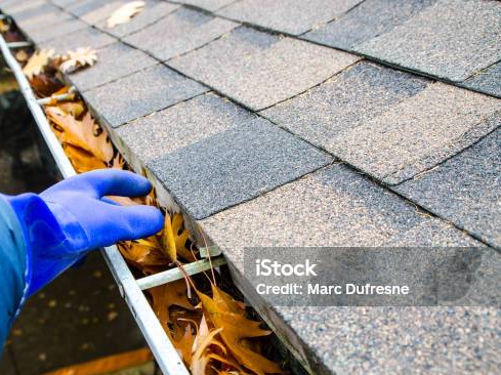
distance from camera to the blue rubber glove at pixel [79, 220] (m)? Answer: 1.032
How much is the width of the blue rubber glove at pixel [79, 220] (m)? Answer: 0.100
